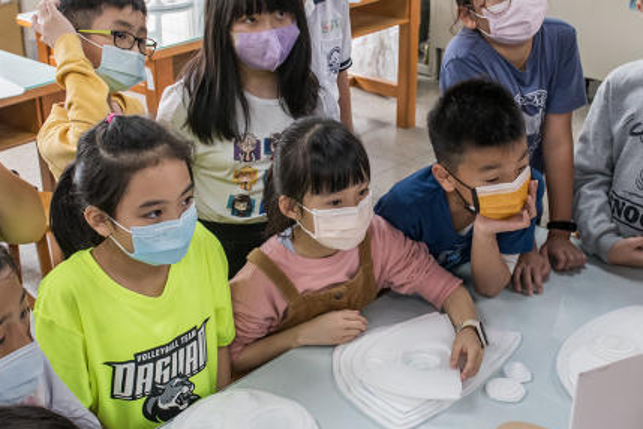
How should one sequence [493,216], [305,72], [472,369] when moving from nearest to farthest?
[472,369] → [493,216] → [305,72]

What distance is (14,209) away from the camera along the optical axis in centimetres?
172

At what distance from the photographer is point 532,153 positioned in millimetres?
2145

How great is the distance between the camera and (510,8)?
6.74 ft

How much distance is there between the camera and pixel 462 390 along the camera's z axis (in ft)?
4.71

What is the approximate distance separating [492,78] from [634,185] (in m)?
0.40

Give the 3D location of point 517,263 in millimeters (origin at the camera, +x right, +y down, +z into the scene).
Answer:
(412, 103, 1851)

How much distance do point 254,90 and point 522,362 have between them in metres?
0.95

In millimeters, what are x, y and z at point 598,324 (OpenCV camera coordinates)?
(518, 207, 1647)

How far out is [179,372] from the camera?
5.06 ft

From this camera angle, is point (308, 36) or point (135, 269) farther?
point (308, 36)

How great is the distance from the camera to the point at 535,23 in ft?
6.84

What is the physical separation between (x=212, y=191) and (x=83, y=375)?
73 cm

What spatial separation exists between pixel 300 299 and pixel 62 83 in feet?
3.13

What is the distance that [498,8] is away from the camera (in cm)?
205

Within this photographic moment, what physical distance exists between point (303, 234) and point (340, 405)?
42 centimetres

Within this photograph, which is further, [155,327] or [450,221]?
[450,221]

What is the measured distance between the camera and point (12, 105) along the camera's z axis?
3.19 meters

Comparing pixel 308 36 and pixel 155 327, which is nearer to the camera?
pixel 155 327

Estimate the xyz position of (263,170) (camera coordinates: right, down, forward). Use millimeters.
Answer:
(-139, -104, 2105)

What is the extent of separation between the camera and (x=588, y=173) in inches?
81.1

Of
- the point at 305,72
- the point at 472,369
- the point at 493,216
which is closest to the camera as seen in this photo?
the point at 472,369

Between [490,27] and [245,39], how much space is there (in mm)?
575
